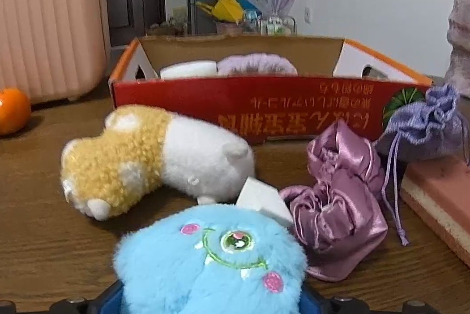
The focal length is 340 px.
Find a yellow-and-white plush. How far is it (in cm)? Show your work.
Position in the image: (146, 161)
Edge pixels: (60, 171), (247, 142)
Apparent span = √((247 - 60)² + (171 - 142)²) = 189 px
True span ≈ 12.6 cm
Distance from the camera = focal length · true span / apparent span = 340 · 12.6 / 189 = 22.7 cm
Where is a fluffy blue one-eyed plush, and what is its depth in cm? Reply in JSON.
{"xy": [208, 282], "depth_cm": 12.4}
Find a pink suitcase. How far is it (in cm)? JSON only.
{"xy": [7, 22], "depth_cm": 33.0}
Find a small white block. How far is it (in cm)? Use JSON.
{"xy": [262, 199], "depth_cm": 17.7}
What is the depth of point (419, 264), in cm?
18.8
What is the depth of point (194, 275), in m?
0.13
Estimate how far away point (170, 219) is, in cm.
15.4
